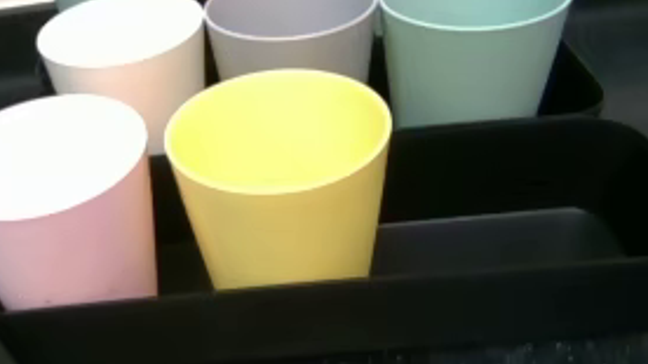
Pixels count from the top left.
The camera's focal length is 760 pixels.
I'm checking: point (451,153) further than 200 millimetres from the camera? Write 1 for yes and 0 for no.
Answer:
1
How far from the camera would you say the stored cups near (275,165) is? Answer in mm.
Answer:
About 328 millimetres.
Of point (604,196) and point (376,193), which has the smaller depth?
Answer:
Point (376,193).
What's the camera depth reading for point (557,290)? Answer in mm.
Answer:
About 280 millimetres.
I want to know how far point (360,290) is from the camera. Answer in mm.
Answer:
About 271 millimetres.
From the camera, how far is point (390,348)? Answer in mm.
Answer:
About 296 millimetres.
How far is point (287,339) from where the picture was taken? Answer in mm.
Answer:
About 285 millimetres.
